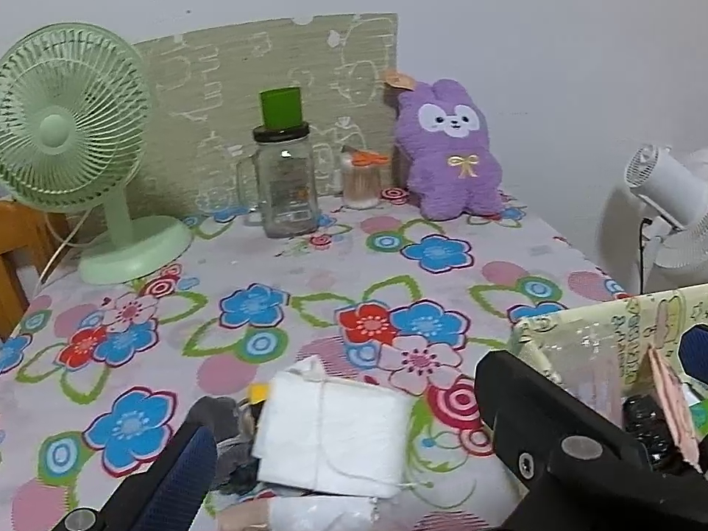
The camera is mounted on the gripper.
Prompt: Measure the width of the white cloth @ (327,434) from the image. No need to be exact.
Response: 88 mm

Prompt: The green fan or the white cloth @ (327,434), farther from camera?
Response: the green fan

